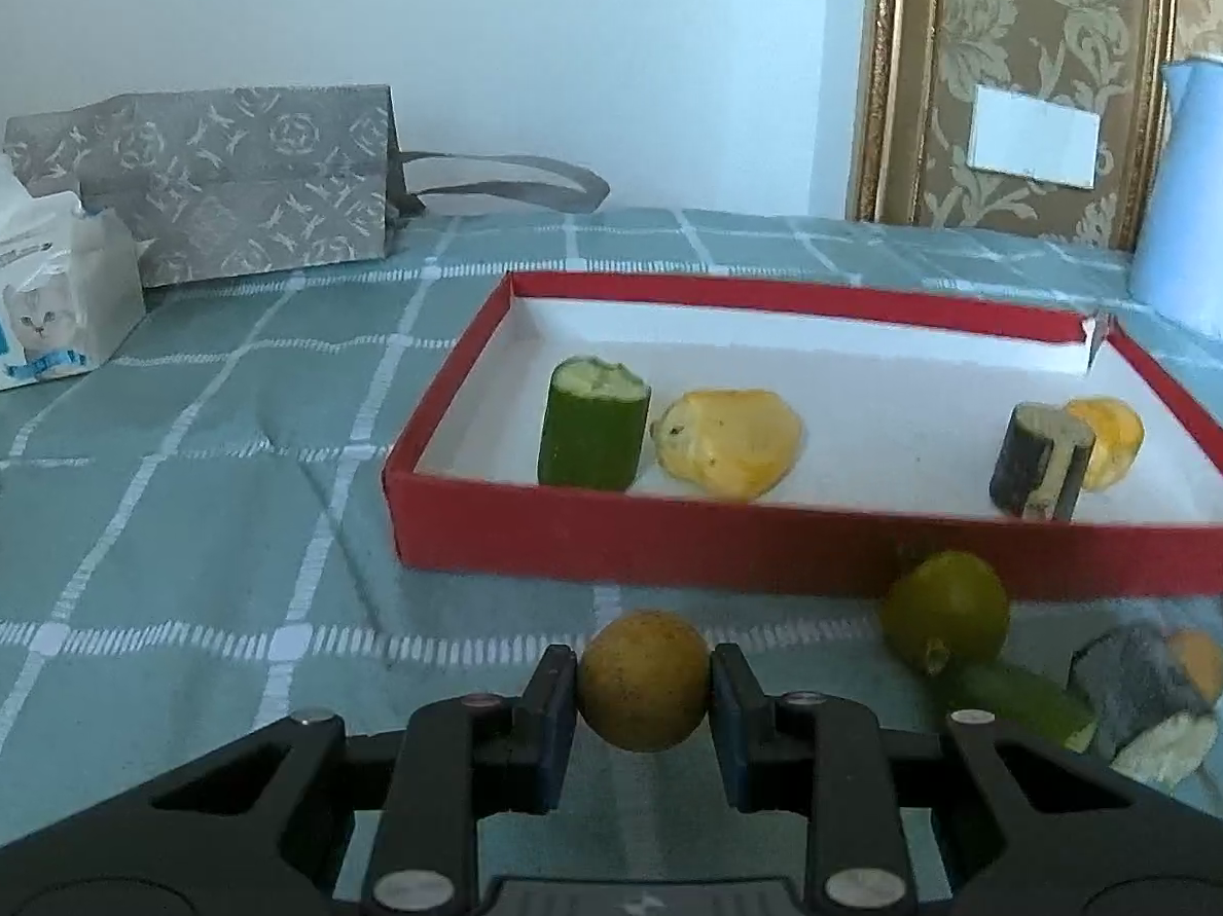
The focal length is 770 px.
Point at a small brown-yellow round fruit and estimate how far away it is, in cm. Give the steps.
Position in the image: (643, 676)
Endpoints: (643, 610), (643, 753)
Size in pixels = 753 - 610 = 143 px
Real size ~ 2.7 cm
Depth = focal length * real size / size in pixels = 770 * 2.7 / 143 = 14.5 cm
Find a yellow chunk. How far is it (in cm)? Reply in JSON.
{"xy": [732, 442], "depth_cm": 25.0}
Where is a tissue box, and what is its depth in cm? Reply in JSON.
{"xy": [22, 308], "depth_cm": 30.1}
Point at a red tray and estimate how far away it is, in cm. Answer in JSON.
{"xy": [813, 551], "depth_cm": 21.3}
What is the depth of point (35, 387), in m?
0.324
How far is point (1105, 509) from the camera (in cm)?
26.8
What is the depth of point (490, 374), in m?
0.319
